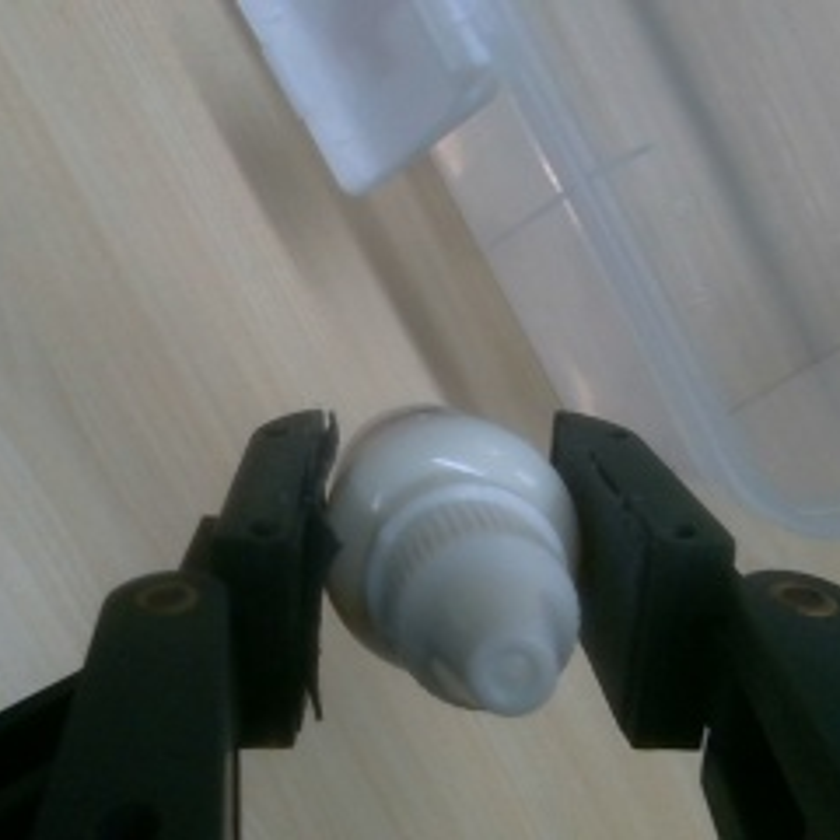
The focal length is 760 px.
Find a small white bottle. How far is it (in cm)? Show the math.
Pixel: (453, 509)
Edge pixels: (337, 561), (572, 561)
Apparent span = 572 - 337 = 235 px
Physical span ≈ 2.6 cm
Depth = focal length × physical span / apparent span = 760 × 2.6 / 235 = 8.4 cm
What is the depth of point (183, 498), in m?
0.249
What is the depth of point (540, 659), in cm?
6.9
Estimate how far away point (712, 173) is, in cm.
26.2
